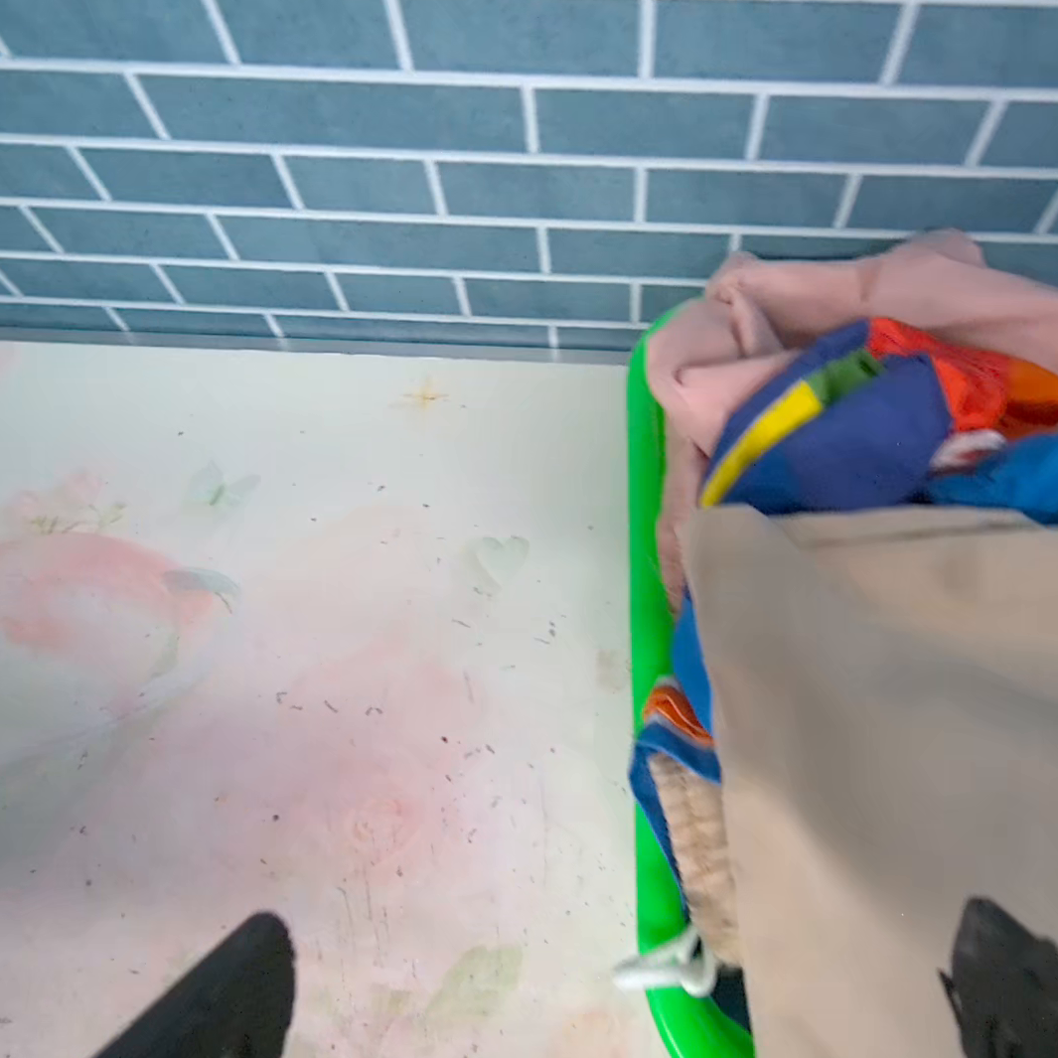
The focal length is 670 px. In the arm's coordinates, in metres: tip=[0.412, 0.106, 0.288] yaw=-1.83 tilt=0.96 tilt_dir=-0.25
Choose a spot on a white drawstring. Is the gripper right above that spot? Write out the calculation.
White drawstring: at (663, 967)
Spot straight below the gripper: (613, 937)
Gap right in the image ≈ 0.019 m
Gap up in the image ≈ -0.008 m
Image right, in the arm's axes = (cos(yaw), sin(yaw)) = (cos(-1.83), sin(-1.83)) = (-0.256, -0.967)
Image up, in the arm's axes = (-sin(yaw), cos(yaw)) = (0.967, -0.256)
Move = gap right * image right + gap up * image up = 0.019 * (-0.256, -0.967) + (-0.008) * (0.967, -0.256) = (-0.013, -0.016) m
Goal = tip + move = (0.412, 0.106) + (-0.013, -0.016) = (0.399, 0.090) m
Length of the move = sqrt((-0.013)^2 + (-0.016)^2) = 0.021 m
Lined up (within 0.02 m)? 0.021 >= 0.02, so no
